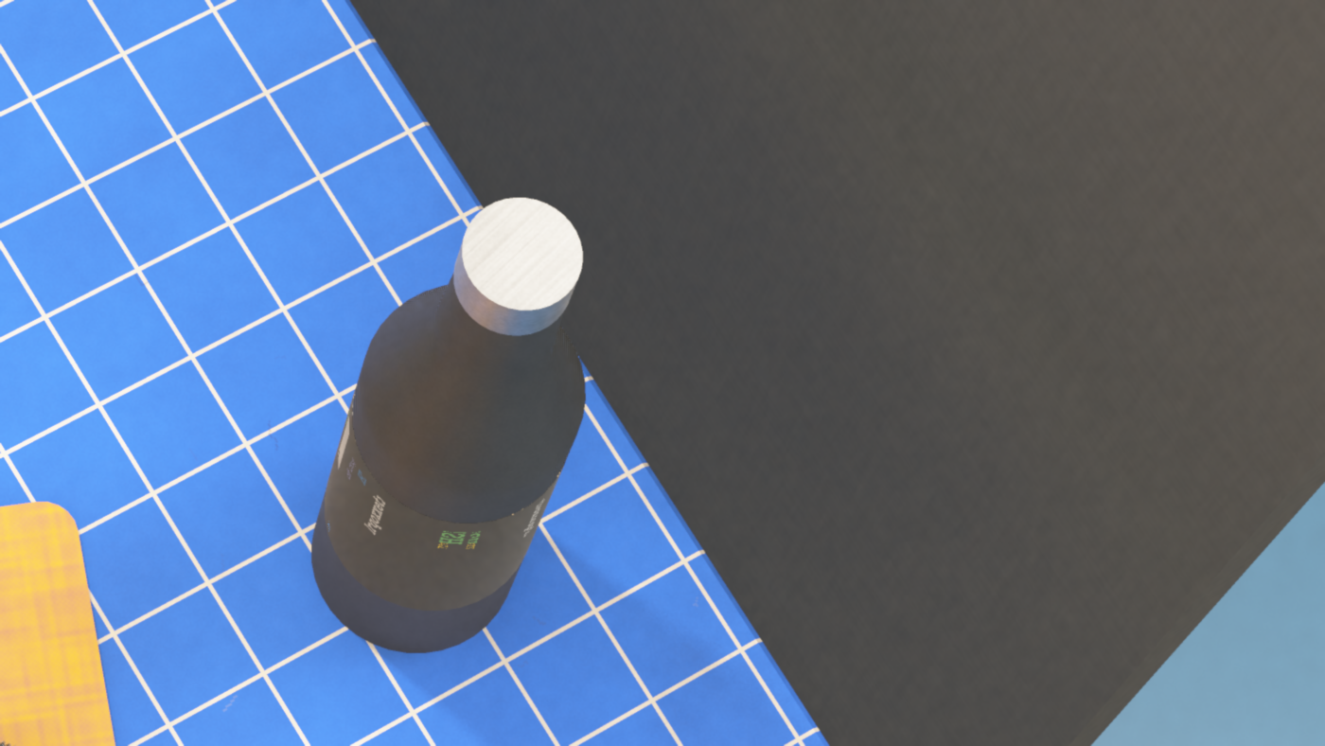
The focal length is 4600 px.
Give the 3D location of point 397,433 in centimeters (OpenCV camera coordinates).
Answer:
(-6.9, 1.6, 120.2)

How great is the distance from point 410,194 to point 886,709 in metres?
0.390

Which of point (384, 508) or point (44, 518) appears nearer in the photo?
point (384, 508)

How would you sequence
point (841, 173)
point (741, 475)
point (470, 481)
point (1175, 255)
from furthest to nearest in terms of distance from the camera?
point (741, 475), point (841, 173), point (1175, 255), point (470, 481)

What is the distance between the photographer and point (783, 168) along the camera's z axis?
1538 millimetres

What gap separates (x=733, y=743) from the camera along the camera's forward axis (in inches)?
52.82

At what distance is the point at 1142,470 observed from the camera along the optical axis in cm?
140.3

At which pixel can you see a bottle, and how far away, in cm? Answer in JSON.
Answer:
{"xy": [455, 438], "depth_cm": 119.2}

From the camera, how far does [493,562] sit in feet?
4.167

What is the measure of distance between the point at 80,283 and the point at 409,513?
6.94 inches

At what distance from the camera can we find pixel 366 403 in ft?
3.972

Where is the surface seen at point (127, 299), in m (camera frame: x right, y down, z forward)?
(-0.158, -0.022, 1.360)

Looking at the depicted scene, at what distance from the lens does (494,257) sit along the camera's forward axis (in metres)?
1.132

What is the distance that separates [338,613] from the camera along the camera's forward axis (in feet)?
4.369

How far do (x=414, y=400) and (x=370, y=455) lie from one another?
3.7 centimetres

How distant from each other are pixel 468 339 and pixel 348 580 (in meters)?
0.168

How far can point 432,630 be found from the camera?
1.315m

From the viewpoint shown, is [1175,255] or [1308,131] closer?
[1308,131]
